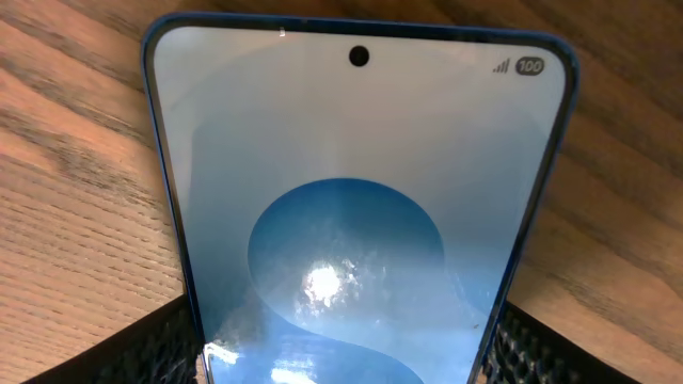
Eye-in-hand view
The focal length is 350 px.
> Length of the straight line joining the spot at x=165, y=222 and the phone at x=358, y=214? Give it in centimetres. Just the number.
4.7
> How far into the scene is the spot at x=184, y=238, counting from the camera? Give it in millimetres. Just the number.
80
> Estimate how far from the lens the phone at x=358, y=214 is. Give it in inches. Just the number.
2.9
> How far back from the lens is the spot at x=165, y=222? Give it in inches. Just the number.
3.3
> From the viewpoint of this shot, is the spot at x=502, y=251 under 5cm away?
no
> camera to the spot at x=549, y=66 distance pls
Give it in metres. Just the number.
0.062
